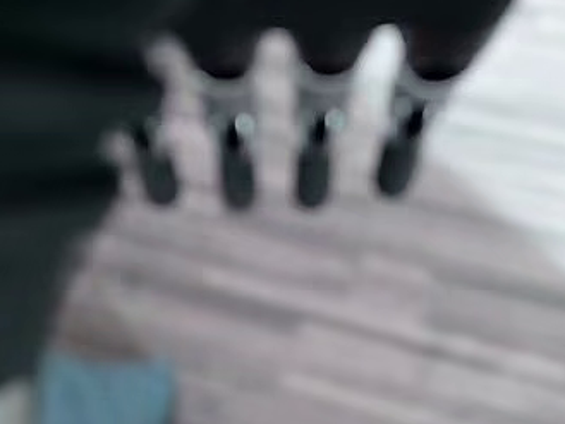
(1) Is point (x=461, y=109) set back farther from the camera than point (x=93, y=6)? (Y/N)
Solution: Y
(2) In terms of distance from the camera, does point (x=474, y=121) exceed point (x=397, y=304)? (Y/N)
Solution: Y
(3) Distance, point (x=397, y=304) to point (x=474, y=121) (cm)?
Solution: The real-world distance between point (x=397, y=304) and point (x=474, y=121) is approximately 25.9 centimeters.
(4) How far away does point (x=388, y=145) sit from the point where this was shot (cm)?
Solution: Relative to the camera, point (x=388, y=145) sits at a depth of 13.6 centimeters.
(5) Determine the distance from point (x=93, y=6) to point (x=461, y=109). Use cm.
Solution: The 3D distance between point (x=93, y=6) and point (x=461, y=109) comes to 69.8 centimeters.
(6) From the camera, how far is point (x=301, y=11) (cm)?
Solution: Point (x=301, y=11) has a depth from the camera of 9.5 centimeters.
